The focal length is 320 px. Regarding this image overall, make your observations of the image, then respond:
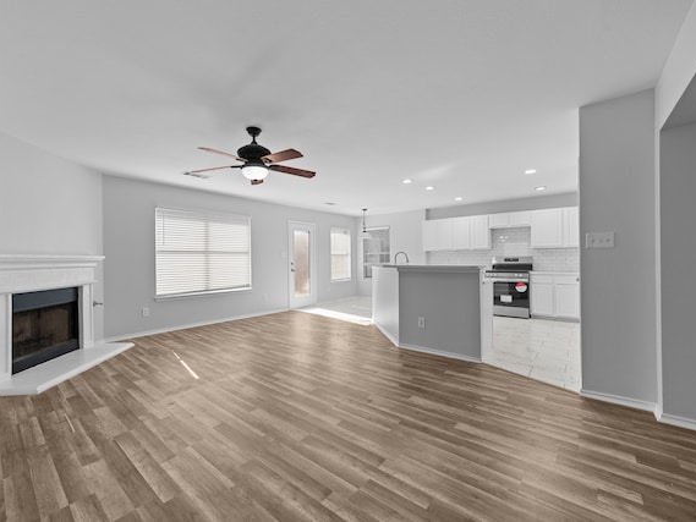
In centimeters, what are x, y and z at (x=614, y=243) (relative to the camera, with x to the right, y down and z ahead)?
(215, -14, 274)

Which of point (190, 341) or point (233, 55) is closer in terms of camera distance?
point (233, 55)

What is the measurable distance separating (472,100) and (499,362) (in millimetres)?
2777

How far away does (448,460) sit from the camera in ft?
6.35

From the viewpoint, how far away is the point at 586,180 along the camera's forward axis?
9.28ft

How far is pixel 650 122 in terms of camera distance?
8.64 feet

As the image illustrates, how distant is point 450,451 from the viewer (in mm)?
2023

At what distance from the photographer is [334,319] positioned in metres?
6.28

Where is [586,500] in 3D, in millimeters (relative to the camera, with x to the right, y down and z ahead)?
(1162, 1174, 1647)

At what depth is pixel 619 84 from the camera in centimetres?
255

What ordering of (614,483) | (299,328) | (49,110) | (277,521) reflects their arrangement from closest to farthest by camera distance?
1. (277,521)
2. (614,483)
3. (49,110)
4. (299,328)

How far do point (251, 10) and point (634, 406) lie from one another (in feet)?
12.6

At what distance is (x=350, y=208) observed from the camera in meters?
8.05

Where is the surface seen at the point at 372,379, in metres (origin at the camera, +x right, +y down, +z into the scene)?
(0.23, 1.17, 3.19)

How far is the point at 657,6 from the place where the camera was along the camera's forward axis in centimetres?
177

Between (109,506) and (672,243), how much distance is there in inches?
150

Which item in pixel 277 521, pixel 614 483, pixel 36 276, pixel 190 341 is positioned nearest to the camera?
pixel 277 521

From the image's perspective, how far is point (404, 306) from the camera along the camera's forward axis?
4367 millimetres

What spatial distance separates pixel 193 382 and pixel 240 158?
2227 millimetres

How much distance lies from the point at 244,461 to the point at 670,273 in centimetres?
316

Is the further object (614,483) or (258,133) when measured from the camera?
(258,133)

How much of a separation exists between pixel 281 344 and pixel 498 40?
13.0ft

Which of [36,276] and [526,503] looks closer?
[526,503]
